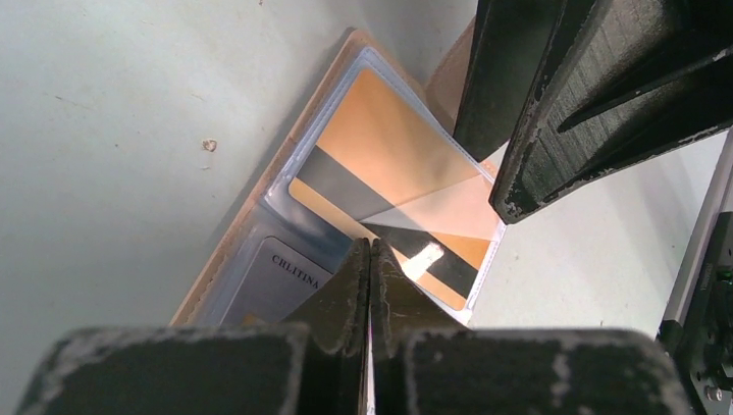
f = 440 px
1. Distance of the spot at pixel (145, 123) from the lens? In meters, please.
0.123 m
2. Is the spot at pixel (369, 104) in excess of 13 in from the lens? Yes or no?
No
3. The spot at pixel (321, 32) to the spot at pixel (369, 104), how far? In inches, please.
1.3 in
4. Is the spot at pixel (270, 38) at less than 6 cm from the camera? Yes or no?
No
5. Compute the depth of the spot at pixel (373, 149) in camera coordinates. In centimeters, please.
15.8 cm
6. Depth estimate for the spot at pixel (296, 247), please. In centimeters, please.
14.1 cm
